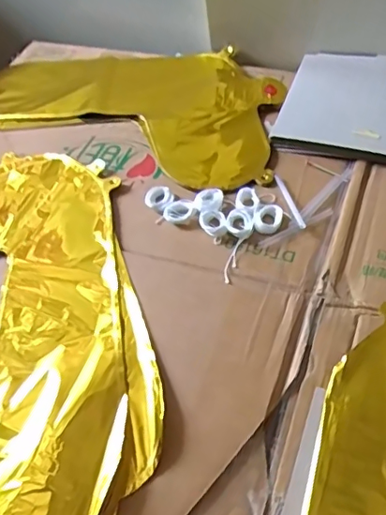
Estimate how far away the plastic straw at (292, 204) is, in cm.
49.0
